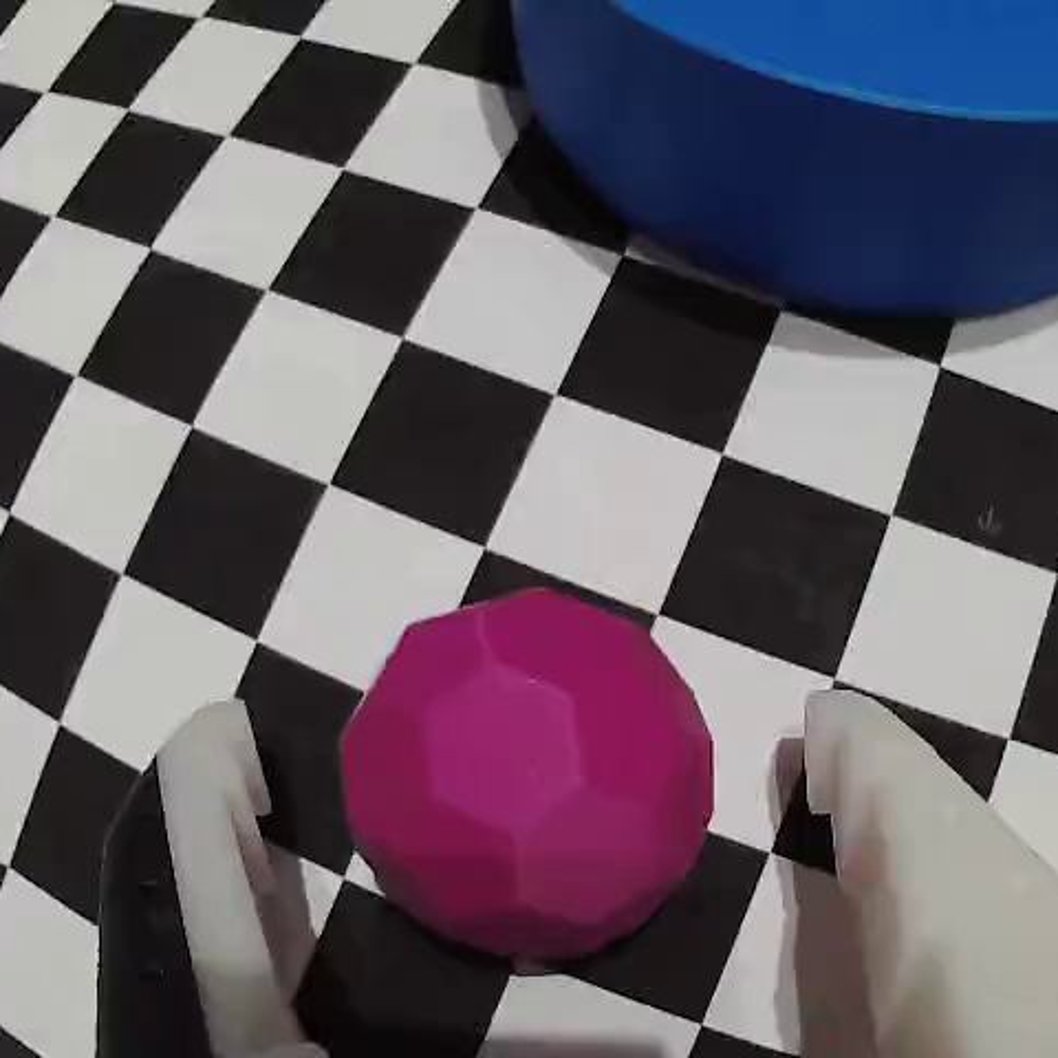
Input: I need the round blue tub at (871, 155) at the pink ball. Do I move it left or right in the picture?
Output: Left.
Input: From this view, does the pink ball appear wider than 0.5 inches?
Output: Yes.
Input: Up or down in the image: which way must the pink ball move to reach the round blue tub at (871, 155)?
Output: Up.
